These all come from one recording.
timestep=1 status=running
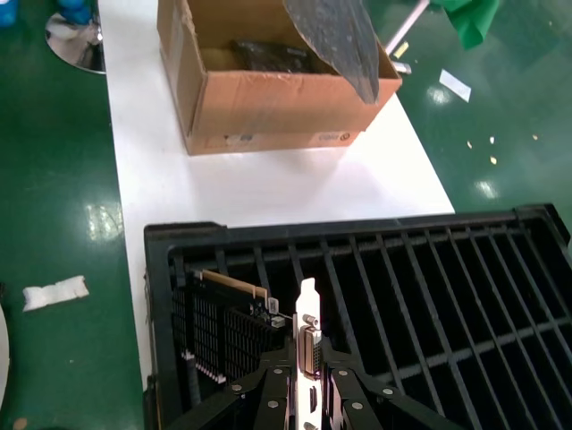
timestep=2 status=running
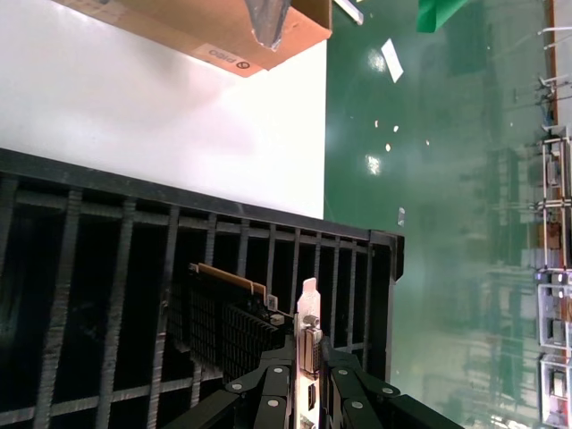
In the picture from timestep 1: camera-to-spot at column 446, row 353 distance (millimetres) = 380
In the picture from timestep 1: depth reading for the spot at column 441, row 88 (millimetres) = 2342
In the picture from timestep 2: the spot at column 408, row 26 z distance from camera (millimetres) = 2598
